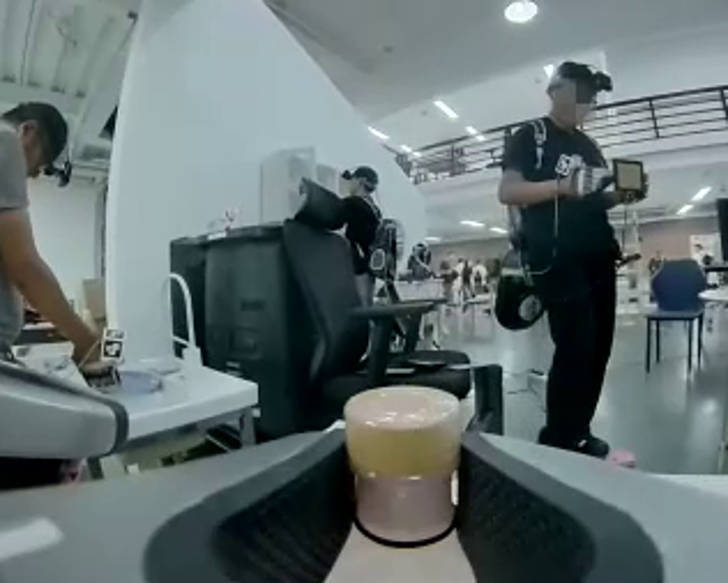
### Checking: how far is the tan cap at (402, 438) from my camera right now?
around 0.10 m

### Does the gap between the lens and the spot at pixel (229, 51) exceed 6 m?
no

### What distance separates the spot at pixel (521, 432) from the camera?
around 1.53 m

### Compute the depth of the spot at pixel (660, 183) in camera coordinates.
around 4.30 m

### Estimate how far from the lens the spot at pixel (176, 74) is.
around 1.48 m

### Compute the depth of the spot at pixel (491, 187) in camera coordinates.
around 5.79 m

